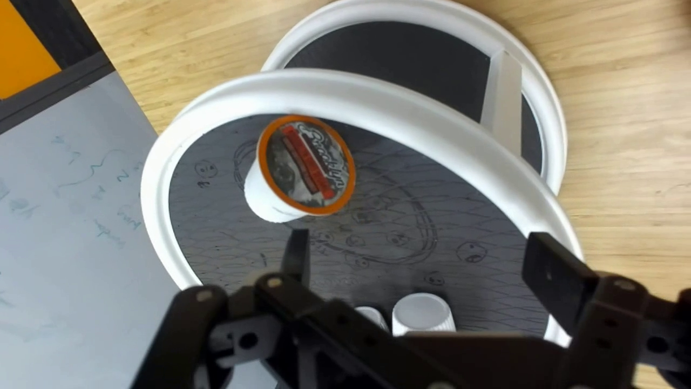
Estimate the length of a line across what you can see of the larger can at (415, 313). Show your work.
Physical span ≈ 3.6 cm
Edge pixels: (391, 315), (450, 311)
Span in pixels = √((450 - 391)² + (315 - 311)²) = 59 px
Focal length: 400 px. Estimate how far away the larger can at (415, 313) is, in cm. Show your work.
Distance from the camera = focal length · physical span / span in pixels = 400 · 3.6 / 59 = 24.4 cm
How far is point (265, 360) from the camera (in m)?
0.115
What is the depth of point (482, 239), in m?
0.214
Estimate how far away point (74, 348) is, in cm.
85.9
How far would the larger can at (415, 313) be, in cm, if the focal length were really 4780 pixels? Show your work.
Distance from the camera = focal length · physical span / span in pixels = 4780 · 3.6 / 59 = 291.7 cm
